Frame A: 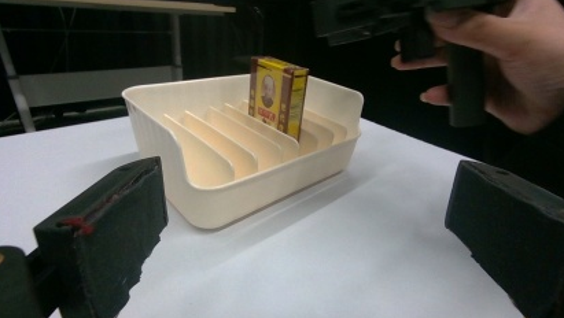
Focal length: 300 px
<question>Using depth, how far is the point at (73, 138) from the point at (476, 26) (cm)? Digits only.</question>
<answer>43</answer>
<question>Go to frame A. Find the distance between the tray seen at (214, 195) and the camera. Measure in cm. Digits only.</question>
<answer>23</answer>
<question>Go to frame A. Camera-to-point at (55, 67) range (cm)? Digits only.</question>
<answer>159</answer>
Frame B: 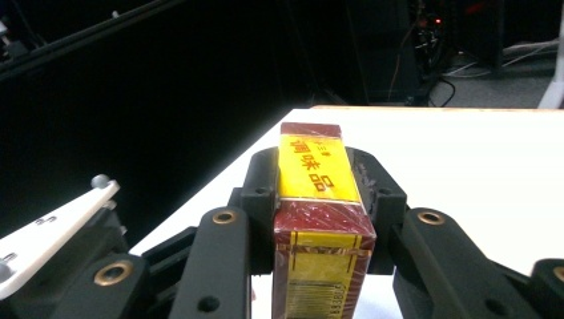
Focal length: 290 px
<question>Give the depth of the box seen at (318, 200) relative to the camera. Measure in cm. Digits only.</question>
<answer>8</answer>
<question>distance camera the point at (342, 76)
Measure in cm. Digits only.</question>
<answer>182</answer>
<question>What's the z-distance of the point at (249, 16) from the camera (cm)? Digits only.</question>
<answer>135</answer>
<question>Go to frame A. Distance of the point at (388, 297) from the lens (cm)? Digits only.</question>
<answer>21</answer>
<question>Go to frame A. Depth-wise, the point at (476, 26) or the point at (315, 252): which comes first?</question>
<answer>point at (476, 26)</answer>
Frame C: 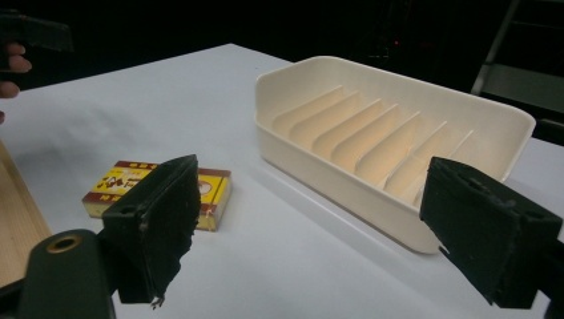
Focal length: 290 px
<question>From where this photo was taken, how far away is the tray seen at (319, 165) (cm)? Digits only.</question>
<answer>27</answer>
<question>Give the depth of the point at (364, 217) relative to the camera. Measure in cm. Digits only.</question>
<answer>26</answer>
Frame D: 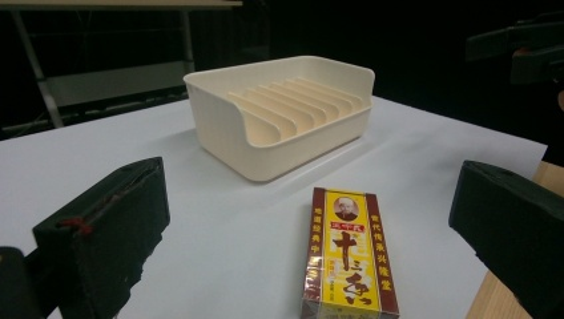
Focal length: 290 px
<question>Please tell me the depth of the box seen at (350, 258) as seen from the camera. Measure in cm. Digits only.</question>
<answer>20</answer>
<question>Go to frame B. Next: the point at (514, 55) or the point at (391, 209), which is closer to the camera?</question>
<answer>point at (391, 209)</answer>
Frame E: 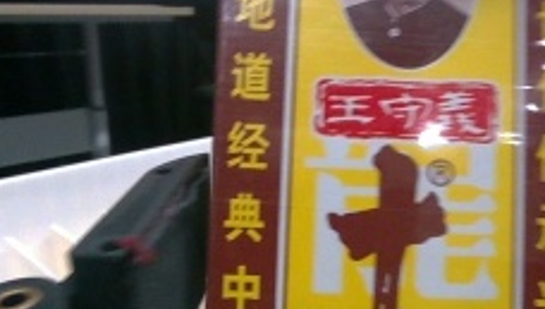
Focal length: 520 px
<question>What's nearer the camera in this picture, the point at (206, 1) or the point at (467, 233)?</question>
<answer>point at (467, 233)</answer>
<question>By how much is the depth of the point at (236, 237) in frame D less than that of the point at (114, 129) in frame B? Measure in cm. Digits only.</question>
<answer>74</answer>
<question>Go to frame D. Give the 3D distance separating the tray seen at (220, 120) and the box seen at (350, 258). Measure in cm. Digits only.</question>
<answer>19</answer>
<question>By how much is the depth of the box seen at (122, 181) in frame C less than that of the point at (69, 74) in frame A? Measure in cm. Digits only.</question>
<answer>121</answer>
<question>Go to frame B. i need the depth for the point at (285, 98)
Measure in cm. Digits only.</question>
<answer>159</answer>
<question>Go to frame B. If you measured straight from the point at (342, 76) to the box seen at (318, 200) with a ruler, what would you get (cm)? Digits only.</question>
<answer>185</answer>
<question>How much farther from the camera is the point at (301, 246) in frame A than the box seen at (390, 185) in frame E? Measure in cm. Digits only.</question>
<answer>18</answer>
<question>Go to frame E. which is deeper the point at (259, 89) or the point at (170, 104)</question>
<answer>point at (170, 104)</answer>
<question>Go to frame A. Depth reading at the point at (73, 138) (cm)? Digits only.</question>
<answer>37</answer>
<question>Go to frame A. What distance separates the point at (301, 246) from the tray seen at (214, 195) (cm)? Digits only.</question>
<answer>9</answer>
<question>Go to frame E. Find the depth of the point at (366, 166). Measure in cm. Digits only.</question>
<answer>8</answer>
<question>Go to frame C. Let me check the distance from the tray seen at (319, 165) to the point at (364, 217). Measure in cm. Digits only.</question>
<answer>6</answer>
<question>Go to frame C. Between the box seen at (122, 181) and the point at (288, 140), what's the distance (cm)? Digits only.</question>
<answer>16</answer>
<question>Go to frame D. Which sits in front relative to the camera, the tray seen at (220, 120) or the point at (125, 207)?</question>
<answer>point at (125, 207)</answer>
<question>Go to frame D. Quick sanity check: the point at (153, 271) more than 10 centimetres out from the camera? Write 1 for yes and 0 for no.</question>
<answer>1</answer>
